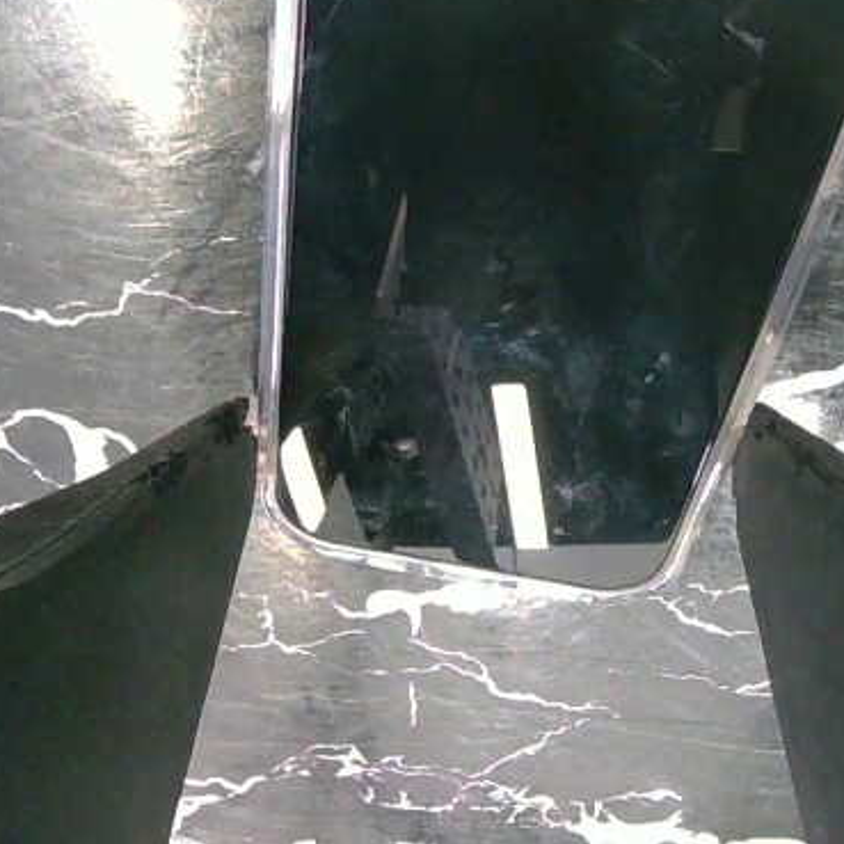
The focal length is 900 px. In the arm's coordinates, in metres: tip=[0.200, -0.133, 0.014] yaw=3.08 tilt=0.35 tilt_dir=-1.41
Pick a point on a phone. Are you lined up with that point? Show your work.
Phone: at (547, 158)
Going straight down, the gripper lands at: (492, 417)
Gap right in the picture: about 0.008 m
Gap up in the picture: about 0.047 m
Picture right, in the arm's axes = (cos(yaw), sin(yaw)) = (cos(3.08), sin(3.08)) = (-0.998, 0.062)
Picture up, in the arm's axes = (-sin(yaw), cos(yaw)) = (-0.062, -0.998)
Move = gap right * picture right + gap up * picture up = 0.008 * (-0.998, 0.062) + 0.047 * (-0.062, -0.998) = (-0.011, -0.046) m
Goal = tip + move = (0.200, -0.133) + (-0.011, -0.046) = (0.189, -0.179) m
Distance to move = sqrt((-0.011)^2 + (-0.046)^2) = 0.047 m
Lined up (within 0.02 m)? 0.047 >= 0.02, so no
